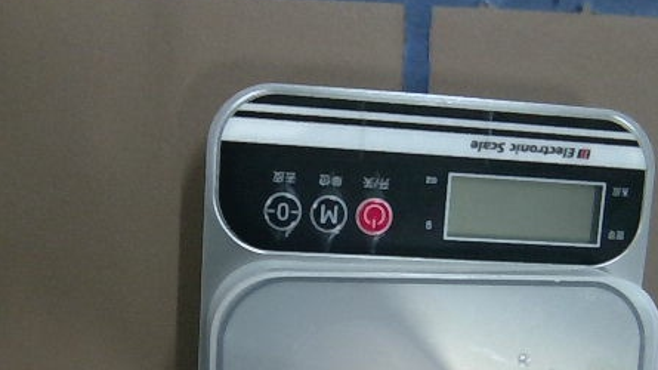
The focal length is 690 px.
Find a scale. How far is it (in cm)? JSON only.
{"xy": [410, 249], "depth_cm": 22.1}
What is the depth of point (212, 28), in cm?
22.3
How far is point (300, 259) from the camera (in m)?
0.216
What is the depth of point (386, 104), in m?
0.215
